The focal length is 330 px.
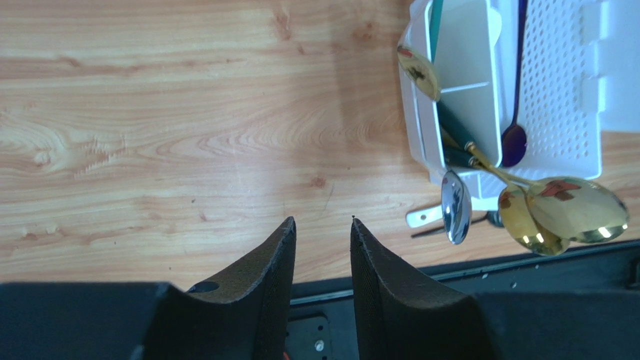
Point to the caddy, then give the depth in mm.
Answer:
[559, 82], 315 mm

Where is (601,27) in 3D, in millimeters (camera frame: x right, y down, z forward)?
(232, -130, 269)

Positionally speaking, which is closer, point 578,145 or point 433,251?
point 578,145

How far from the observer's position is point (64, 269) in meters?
0.35

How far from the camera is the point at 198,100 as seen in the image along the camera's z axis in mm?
338

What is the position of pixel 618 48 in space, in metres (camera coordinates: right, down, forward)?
(0.242, -0.111, 0.265)

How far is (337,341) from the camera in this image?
0.39 metres

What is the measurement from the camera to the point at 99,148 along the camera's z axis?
0.33 m

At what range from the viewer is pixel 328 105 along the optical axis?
355 mm

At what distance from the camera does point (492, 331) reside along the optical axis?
0.100 ft

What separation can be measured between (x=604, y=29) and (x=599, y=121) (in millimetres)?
76

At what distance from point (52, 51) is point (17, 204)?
0.524 ft

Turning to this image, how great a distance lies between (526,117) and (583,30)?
105 millimetres

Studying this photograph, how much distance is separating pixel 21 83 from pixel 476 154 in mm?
426

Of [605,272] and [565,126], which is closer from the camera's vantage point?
[565,126]

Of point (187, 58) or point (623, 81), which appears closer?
point (623, 81)

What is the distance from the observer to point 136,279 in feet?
1.18

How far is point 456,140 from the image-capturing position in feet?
0.88
